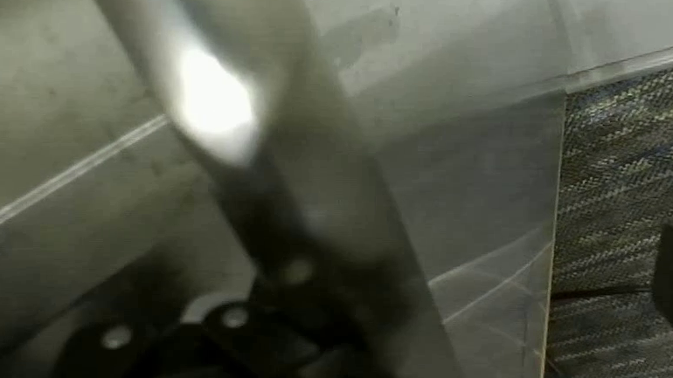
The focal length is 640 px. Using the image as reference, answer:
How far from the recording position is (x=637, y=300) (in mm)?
1035

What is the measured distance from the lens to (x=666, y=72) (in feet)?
2.684

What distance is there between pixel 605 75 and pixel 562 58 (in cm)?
6.7

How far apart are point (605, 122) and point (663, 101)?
0.257 ft

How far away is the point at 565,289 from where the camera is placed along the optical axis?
106.7 cm

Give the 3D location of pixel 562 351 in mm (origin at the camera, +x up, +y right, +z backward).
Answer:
(-293, 407, -1146)

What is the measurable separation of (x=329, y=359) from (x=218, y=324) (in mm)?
27

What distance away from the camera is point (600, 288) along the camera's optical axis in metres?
1.044

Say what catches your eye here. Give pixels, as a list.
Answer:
- blurred handle [318, 168]

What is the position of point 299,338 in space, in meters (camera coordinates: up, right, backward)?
(-0.025, -0.006, -0.110)

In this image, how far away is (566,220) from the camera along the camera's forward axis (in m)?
0.990

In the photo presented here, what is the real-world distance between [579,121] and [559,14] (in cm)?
16.0

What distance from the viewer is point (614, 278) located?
3.364 feet

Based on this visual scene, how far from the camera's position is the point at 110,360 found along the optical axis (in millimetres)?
104

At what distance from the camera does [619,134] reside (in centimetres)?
88.5
